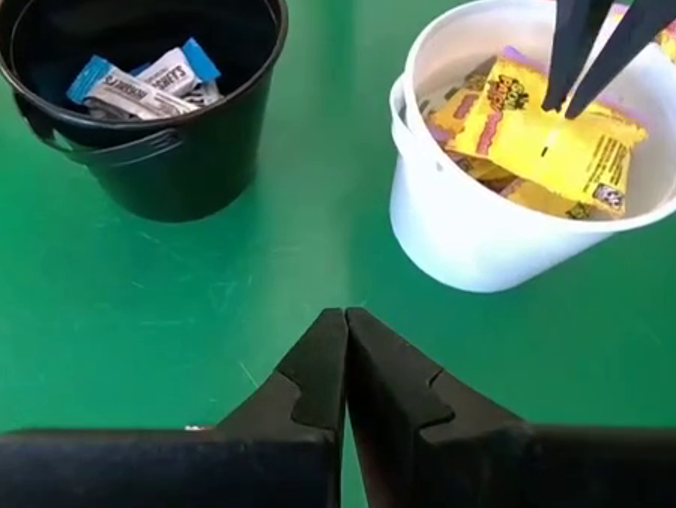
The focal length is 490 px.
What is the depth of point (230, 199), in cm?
32.5
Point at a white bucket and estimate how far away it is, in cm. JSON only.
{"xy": [482, 244], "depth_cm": 24.1}
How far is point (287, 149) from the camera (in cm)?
35.3
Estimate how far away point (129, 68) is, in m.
0.326
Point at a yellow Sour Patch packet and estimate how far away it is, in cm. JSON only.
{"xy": [559, 152], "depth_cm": 23.5}
